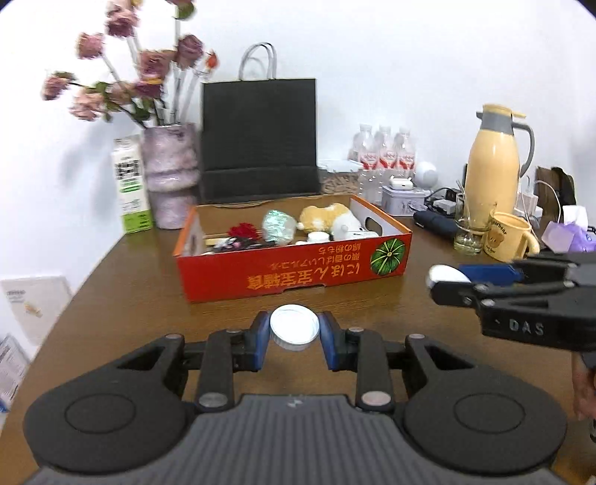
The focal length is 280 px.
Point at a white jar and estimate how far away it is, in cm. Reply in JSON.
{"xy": [294, 328], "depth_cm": 14.5}
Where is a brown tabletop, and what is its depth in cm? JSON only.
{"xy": [112, 284], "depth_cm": 39.1}
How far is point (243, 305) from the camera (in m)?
0.350
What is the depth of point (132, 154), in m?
0.536
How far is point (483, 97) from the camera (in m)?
0.687
